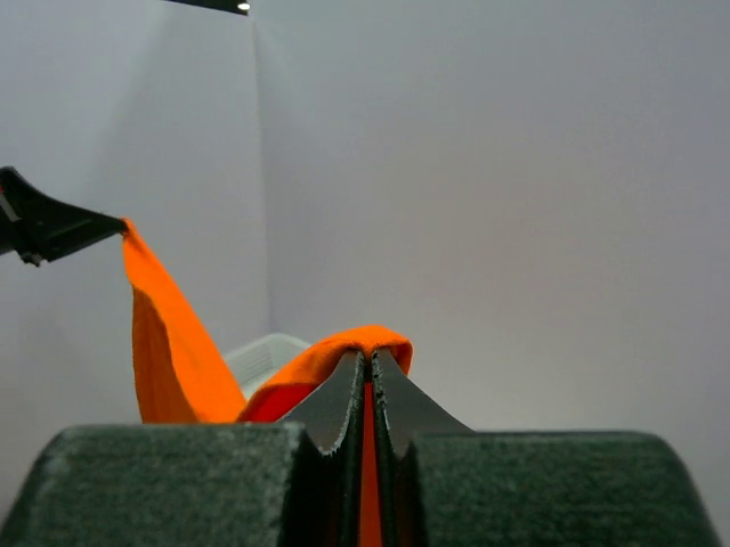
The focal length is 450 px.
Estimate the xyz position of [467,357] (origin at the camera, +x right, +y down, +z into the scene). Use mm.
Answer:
(199, 164, 961)

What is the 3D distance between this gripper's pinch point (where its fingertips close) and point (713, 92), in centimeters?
70.6

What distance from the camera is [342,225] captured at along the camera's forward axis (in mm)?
1046

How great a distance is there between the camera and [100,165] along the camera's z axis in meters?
0.836

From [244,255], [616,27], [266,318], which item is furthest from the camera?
[266,318]

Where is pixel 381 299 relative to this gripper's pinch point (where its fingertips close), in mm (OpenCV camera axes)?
(18, 25, 897)

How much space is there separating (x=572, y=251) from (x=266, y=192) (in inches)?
29.60

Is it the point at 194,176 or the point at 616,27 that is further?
the point at 194,176

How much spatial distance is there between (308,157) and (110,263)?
48.0cm

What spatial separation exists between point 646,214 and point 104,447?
0.803m

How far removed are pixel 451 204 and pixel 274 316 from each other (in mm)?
656

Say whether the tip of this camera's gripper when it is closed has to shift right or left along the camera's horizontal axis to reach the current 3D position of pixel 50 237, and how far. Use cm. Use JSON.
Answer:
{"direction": "left", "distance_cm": 33.3}

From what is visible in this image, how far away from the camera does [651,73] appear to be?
63.6 cm

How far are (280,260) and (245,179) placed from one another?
0.229 metres

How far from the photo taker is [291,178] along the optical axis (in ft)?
3.592

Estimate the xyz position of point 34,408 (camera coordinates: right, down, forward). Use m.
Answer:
(-0.653, 0.246, 0.852)

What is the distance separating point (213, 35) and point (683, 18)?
85.8 cm

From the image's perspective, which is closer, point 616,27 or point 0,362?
point 616,27

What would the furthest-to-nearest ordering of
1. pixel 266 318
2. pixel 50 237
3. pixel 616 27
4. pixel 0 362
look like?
pixel 266 318 > pixel 0 362 > pixel 616 27 > pixel 50 237

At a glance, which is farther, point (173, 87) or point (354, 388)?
point (173, 87)

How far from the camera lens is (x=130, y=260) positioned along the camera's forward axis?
0.478 metres

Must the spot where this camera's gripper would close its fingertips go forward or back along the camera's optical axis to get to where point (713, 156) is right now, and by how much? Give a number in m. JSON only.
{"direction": "forward", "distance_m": 0.475}

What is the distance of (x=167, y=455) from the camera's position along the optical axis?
3.3cm

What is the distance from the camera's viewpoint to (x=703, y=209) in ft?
2.131

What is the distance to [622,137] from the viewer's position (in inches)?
26.76

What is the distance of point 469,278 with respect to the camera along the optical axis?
2.957 feet

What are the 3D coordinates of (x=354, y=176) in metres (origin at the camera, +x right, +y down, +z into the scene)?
(-0.044, -0.229, 0.984)
